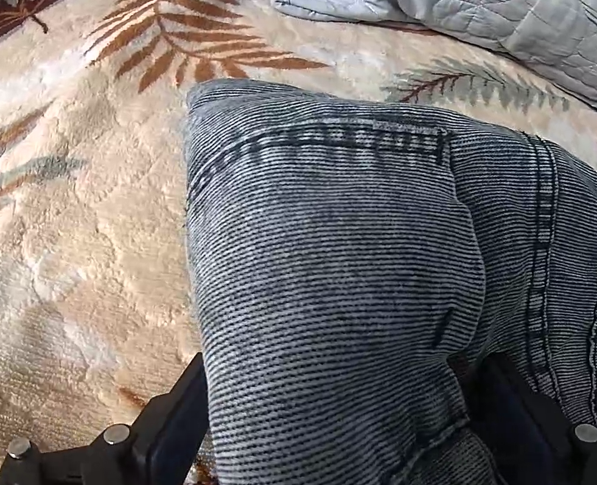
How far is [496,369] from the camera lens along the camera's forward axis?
0.281 feet

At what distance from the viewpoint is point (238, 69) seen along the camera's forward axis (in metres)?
0.19

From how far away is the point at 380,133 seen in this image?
0.10 meters

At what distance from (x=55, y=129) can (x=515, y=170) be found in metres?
0.20

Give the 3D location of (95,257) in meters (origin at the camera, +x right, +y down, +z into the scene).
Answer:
(-0.078, 0.005, 0.127)

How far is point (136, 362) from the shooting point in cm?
11.5

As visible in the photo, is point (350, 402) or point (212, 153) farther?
point (212, 153)

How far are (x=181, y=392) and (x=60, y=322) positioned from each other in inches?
2.48

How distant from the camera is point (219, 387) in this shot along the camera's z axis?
0.06 meters

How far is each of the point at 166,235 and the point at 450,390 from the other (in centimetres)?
11.2

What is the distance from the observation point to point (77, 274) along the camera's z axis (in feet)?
0.40

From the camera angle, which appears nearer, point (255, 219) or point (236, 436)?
point (236, 436)

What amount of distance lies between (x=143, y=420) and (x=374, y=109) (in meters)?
0.10

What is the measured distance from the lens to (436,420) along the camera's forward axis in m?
0.07

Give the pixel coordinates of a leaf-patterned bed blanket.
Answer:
(14, 215)

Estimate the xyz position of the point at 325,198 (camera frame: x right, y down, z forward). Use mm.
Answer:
(6, -10, 82)

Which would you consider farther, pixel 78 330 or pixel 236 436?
pixel 78 330

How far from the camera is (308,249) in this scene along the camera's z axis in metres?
0.07
